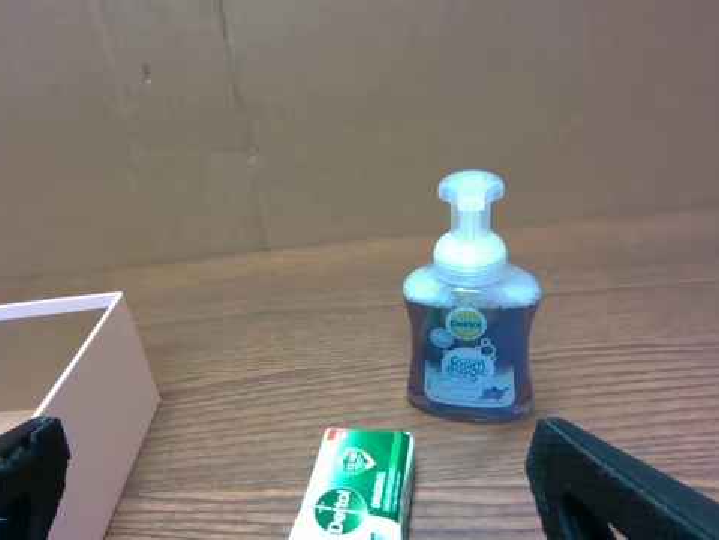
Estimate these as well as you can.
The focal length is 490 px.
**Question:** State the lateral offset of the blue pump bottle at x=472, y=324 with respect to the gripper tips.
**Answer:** right: 105 mm

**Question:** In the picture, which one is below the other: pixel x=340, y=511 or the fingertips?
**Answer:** pixel x=340, y=511

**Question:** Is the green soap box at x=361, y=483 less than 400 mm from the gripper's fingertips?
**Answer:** yes

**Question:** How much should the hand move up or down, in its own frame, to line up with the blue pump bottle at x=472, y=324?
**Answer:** down: 77 mm

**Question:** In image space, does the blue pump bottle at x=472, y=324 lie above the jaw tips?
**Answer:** yes

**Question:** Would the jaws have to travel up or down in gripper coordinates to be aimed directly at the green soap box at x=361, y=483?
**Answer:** down

